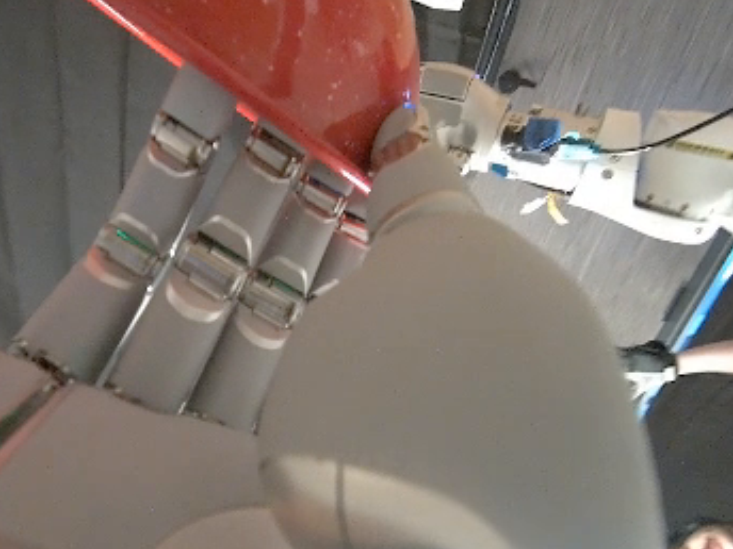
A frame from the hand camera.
Query: Guess how far the spot at <717, 56> is from the lens.
Result: About 70.9 inches
Query: Estimate depth: the spot at <646, 47>.
Result: About 74.4 inches
Query: Which is nearer to us in this shot, the spot at <435, 56> or the spot at <506, 135>?
Result: The spot at <506, 135>
Query: From the camera, how far is the spot at <501, 115>?
Result: About 18.9 inches
Query: Along the viewing direction, how far away is the spot at <86, 132>?
Result: About 25.5 inches
